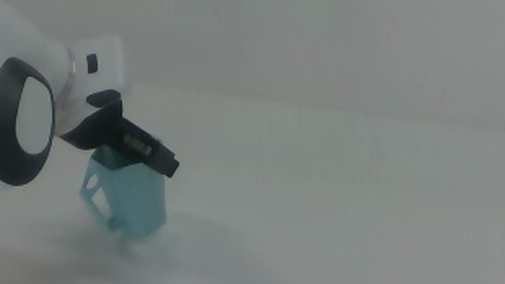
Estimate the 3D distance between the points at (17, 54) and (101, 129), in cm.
15.3
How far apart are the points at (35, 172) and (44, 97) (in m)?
0.068
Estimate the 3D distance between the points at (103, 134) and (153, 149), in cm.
5.6
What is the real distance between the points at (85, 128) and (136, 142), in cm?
6.4
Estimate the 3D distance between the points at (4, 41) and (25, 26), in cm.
3.5
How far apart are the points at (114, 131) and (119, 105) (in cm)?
2.8
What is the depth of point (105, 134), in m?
1.013
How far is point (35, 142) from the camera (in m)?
0.865
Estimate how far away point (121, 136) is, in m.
1.029
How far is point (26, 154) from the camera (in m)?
0.855
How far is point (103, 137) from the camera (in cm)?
101.5
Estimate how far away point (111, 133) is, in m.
1.018
